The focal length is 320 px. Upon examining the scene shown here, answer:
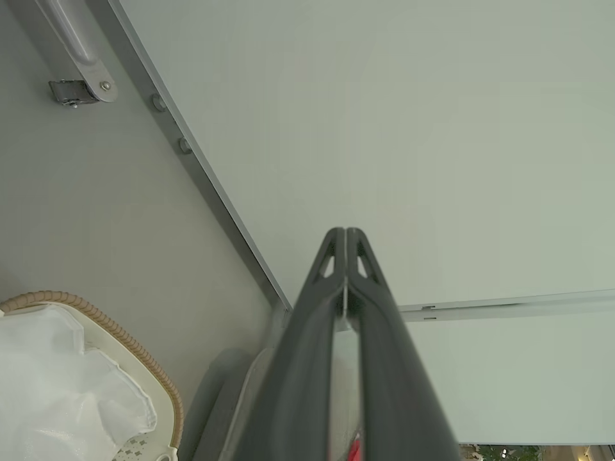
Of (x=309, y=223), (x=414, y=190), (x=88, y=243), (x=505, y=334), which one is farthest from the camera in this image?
(x=505, y=334)

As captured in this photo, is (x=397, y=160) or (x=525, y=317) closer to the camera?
(x=397, y=160)

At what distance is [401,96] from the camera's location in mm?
510

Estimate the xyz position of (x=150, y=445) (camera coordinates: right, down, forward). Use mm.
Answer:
(-216, 297, 443)

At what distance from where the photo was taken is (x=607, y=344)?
777 millimetres

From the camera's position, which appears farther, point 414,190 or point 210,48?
point 414,190

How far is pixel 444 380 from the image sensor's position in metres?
1.025

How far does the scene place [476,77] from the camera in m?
0.462

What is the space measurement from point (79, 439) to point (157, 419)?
0.092 m

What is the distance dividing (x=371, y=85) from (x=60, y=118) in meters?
0.498

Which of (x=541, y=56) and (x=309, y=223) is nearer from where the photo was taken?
(x=541, y=56)

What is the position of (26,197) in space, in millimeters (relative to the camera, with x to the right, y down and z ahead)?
(-386, -46, 444)

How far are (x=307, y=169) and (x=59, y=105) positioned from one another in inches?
16.57

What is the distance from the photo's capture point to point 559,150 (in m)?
0.496

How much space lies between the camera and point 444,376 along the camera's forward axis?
1.014 m

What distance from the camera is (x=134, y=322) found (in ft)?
1.873

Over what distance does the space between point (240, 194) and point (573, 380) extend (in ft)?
3.792

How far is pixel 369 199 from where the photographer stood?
2.140 feet

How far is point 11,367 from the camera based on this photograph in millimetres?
348

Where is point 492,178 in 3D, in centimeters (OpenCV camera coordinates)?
(35.7, -10.1, 56.1)

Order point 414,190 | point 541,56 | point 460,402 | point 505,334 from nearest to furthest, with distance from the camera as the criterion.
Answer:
point 541,56 < point 414,190 < point 505,334 < point 460,402

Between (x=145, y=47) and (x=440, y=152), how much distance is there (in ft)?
1.859

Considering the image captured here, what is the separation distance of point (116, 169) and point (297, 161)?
0.328 m
